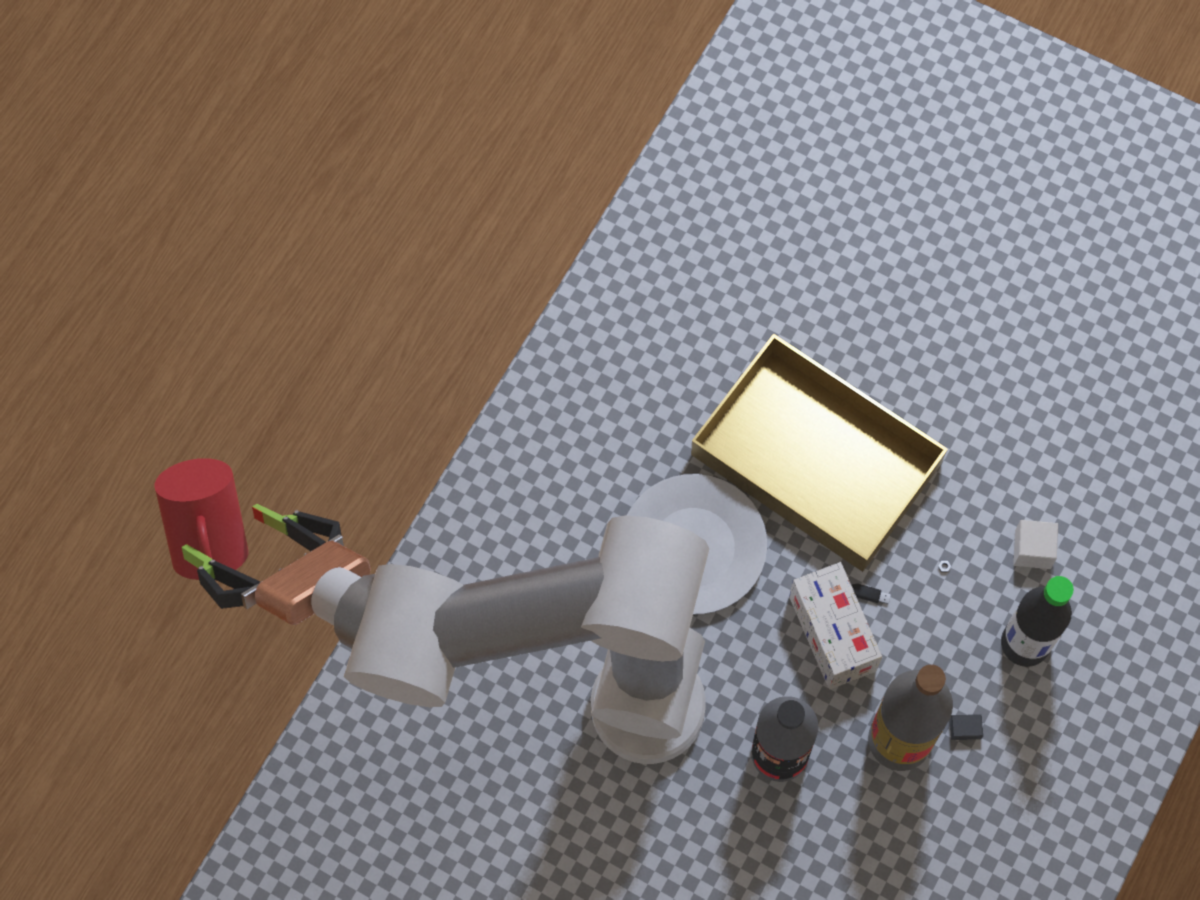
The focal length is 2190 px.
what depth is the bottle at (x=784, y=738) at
2.43 m
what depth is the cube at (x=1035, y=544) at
2.63 m
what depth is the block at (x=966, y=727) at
2.59 m
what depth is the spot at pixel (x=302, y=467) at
3.59 m
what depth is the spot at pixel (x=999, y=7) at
3.86 m
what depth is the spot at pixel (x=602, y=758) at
2.60 m
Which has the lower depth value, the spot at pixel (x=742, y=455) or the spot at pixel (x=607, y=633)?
the spot at pixel (x=607, y=633)
